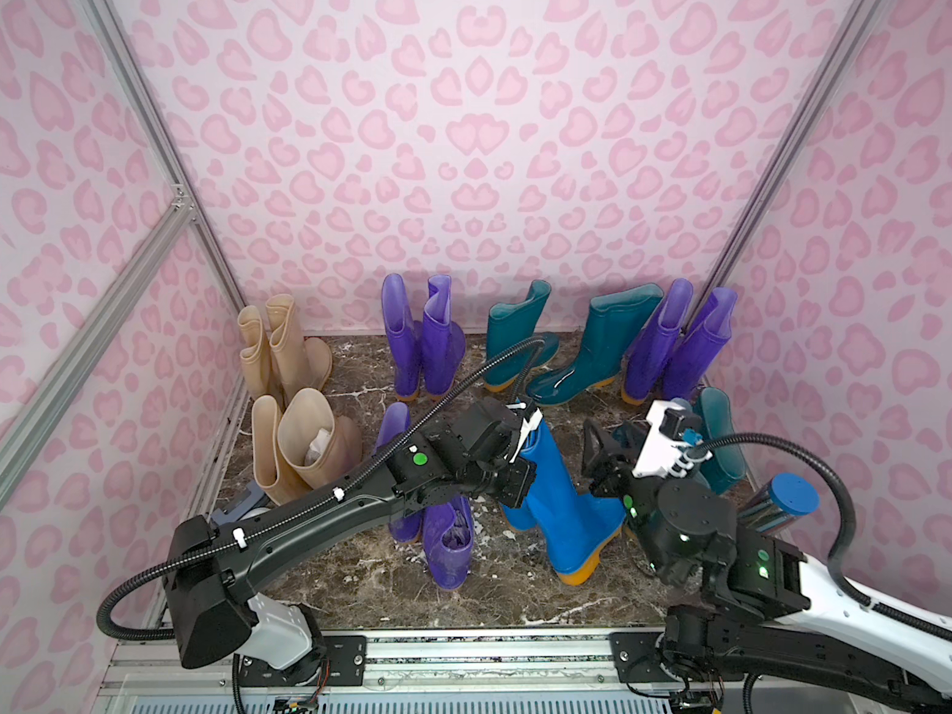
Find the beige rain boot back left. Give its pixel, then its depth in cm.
(249, 319), 90.1 cm
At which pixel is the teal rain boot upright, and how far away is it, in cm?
(617, 317), 91.2 cm
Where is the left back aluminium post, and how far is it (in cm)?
(222, 300), 113.4 cm
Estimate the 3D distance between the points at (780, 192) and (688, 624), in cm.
84.9
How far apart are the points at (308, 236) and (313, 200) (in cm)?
9.3
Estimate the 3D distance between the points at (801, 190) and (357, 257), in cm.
92.9
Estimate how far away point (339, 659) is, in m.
0.754
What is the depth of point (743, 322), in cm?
107.1
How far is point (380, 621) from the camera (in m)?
0.794
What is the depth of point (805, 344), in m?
0.891
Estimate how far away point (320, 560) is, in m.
0.859
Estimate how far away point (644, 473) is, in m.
0.538
